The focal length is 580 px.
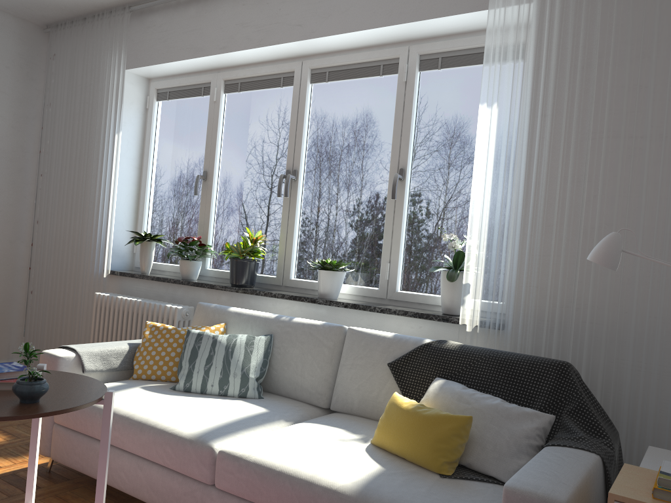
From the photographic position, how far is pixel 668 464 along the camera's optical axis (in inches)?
61.5

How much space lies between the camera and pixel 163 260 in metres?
4.42

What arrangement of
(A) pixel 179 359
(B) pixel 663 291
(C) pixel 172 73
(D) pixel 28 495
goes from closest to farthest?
(D) pixel 28 495 → (B) pixel 663 291 → (A) pixel 179 359 → (C) pixel 172 73

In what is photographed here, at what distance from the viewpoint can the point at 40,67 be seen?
4943mm

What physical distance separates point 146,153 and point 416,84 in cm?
230

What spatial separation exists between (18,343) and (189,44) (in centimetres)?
294

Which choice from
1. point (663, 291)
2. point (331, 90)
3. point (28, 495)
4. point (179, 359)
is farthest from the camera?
point (331, 90)

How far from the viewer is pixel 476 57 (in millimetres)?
3115

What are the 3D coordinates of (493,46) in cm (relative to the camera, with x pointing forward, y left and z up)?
(272, -74, 101)

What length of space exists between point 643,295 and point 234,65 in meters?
2.99

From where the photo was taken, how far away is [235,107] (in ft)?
13.4

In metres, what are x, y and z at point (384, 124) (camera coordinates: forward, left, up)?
(3.42, -0.29, 0.81)

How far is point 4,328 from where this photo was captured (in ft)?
16.0

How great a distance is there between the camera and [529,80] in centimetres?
264

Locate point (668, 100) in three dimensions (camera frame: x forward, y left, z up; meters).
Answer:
(2.33, -1.34, 0.65)

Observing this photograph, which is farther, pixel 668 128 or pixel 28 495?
pixel 668 128

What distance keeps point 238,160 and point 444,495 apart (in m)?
2.83

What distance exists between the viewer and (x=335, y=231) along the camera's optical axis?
358 cm

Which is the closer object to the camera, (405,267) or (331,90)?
(405,267)

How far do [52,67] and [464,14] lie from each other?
3512 millimetres

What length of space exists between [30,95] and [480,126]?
3963 mm

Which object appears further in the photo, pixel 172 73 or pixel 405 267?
pixel 172 73

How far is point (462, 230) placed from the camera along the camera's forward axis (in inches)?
123
